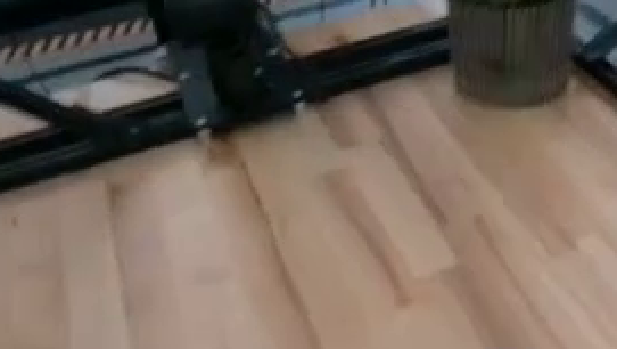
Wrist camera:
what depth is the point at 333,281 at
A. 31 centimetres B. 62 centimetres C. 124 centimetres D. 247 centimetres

B

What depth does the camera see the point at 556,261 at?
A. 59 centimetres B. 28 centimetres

A

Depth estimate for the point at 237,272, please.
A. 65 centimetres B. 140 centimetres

A

